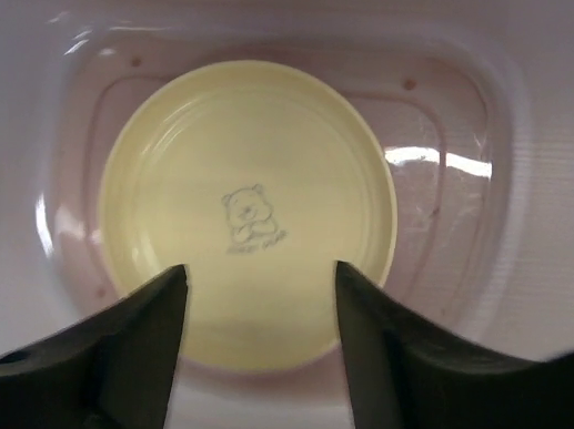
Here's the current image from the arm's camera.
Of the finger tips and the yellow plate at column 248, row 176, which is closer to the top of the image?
The yellow plate at column 248, row 176 is nearer the top of the image than the finger tips.
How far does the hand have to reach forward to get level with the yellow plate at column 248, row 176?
13.4cm from the fingertips.
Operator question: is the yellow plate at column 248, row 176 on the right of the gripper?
no
